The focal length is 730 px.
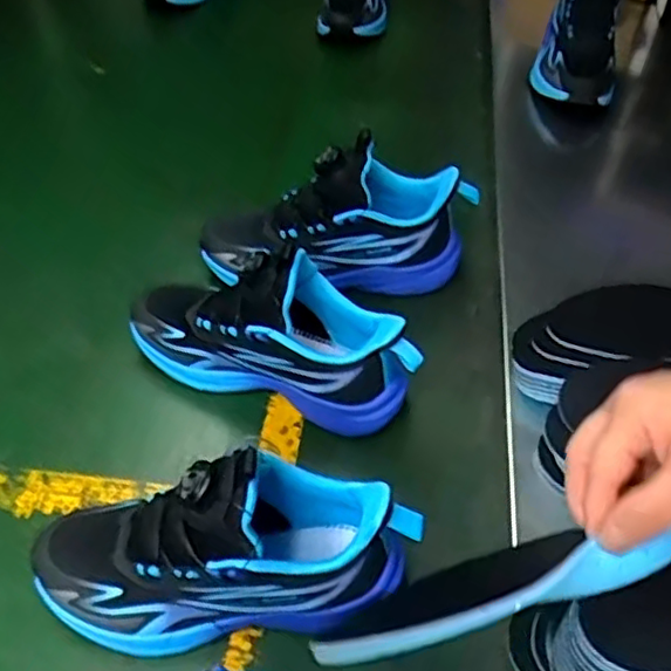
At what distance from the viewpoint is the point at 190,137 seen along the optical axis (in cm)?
156.6

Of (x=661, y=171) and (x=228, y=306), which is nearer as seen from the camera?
(x=228, y=306)

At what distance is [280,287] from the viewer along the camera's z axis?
0.519 metres

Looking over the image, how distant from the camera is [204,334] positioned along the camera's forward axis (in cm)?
58.4

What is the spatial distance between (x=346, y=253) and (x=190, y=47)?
0.871 meters

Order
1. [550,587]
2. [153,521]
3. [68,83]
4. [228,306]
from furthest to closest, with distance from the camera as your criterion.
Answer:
1. [68,83]
2. [228,306]
3. [153,521]
4. [550,587]

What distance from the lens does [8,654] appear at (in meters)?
0.482

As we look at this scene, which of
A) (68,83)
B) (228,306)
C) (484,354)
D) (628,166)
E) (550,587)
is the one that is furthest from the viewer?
(68,83)

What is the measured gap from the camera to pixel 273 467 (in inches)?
18.29

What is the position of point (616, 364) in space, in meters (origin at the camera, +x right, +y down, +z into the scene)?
(0.205, 0.021, 0.530)

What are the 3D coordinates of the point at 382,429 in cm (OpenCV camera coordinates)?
(3.8, 7.6, 59.2)

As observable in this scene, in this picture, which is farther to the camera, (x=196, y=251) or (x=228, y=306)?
(x=196, y=251)

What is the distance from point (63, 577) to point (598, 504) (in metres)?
0.336

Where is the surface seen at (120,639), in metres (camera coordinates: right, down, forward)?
(-0.139, 0.196, 0.475)

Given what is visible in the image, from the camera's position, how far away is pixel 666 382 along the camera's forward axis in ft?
1.058

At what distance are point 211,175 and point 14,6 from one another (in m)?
0.494

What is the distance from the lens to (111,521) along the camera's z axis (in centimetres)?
49.3

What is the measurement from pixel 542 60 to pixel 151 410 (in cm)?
69.2

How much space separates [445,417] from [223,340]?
0.195 m

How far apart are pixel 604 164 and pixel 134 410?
100.1 centimetres

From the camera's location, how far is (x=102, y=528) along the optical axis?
0.491m

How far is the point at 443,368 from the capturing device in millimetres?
635

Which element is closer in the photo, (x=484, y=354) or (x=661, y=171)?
(x=484, y=354)
